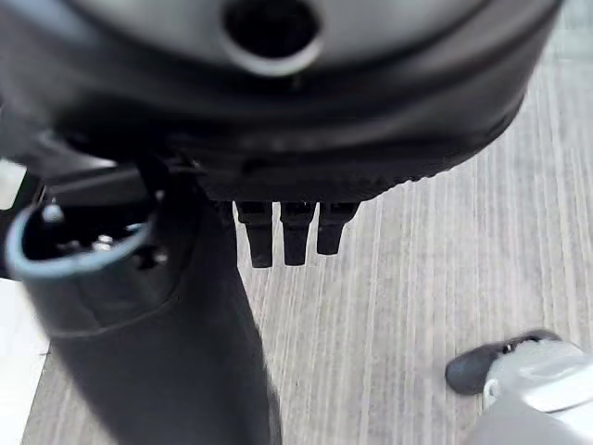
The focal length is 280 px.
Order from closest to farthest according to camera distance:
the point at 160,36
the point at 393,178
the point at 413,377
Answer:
the point at 160,36 < the point at 393,178 < the point at 413,377

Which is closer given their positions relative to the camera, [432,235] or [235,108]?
[235,108]

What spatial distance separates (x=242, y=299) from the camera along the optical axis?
7.0 centimetres

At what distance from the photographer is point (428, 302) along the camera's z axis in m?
0.541

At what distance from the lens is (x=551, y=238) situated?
543 millimetres

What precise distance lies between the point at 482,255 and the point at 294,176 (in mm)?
611

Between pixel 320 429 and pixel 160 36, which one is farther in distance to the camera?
pixel 320 429

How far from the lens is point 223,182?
0.072 meters

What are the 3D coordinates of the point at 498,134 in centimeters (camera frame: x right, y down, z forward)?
(5.1, -2.5, 7.0)

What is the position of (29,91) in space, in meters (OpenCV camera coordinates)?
(-0.042, -0.022, 0.043)

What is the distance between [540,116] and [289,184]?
834 millimetres

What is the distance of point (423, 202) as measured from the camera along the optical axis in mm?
614

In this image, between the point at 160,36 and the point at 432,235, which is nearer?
the point at 160,36

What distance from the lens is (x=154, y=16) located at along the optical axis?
0.128 feet

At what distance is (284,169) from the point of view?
68 millimetres

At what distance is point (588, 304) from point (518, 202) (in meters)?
0.219

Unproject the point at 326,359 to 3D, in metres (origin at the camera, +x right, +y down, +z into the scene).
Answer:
(0.062, 0.253, 0.564)

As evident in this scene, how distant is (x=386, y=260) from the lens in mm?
590

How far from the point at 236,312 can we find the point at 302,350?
1.840ft

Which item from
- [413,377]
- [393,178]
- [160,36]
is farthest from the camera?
[413,377]

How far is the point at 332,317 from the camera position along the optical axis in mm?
584

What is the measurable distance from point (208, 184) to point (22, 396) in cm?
92.5

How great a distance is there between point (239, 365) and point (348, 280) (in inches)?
21.56
